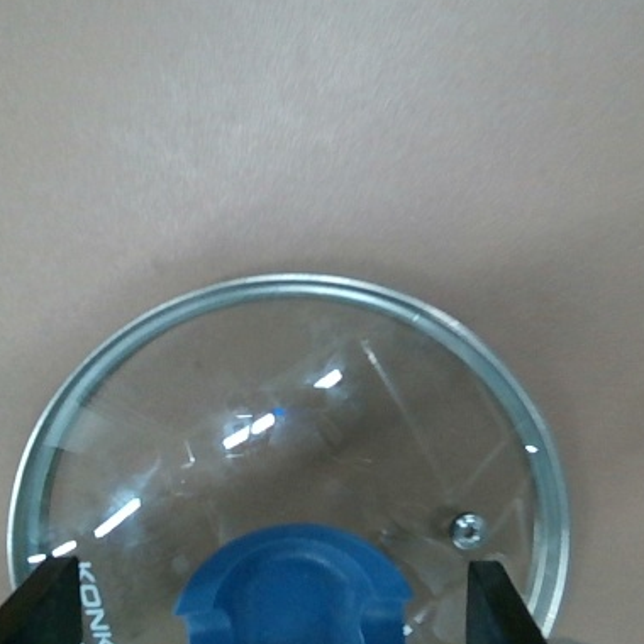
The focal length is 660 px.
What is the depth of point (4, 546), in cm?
20.1
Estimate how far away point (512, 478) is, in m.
0.200
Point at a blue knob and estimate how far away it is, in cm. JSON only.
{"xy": [288, 631], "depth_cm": 15.6}
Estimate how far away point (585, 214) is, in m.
0.193
